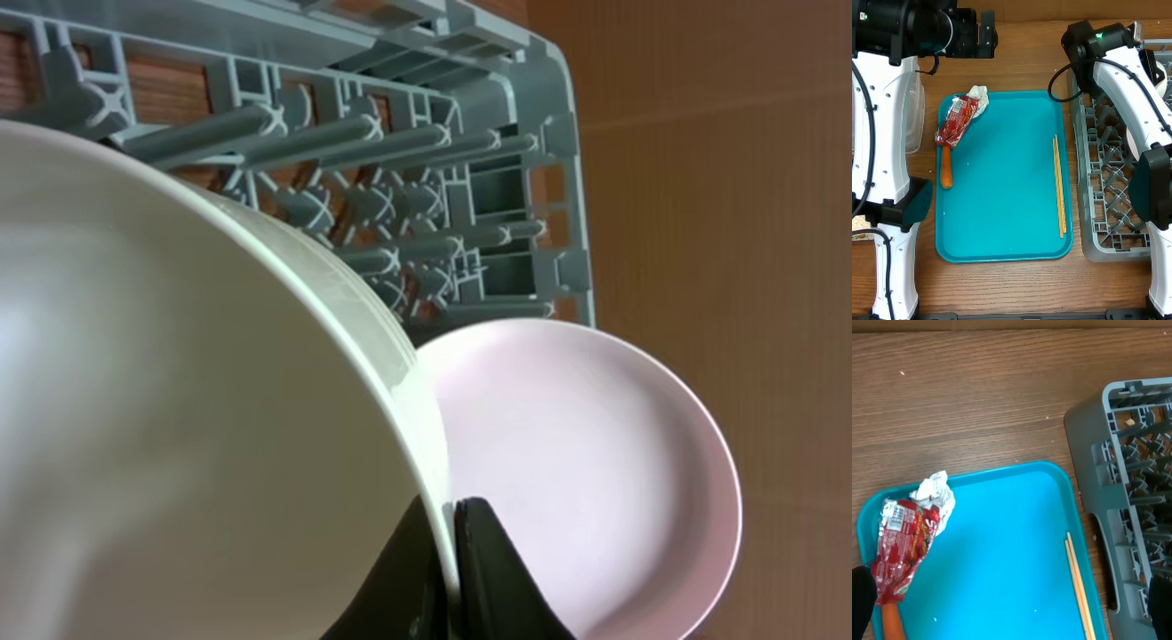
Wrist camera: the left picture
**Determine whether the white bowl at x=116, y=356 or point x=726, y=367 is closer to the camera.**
the white bowl at x=116, y=356

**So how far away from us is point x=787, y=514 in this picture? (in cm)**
53.1 cm

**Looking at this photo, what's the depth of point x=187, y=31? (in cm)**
23.1 cm

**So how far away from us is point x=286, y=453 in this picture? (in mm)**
137 mm

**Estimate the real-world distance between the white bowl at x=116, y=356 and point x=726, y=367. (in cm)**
53.6 cm

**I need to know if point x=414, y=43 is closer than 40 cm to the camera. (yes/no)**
yes

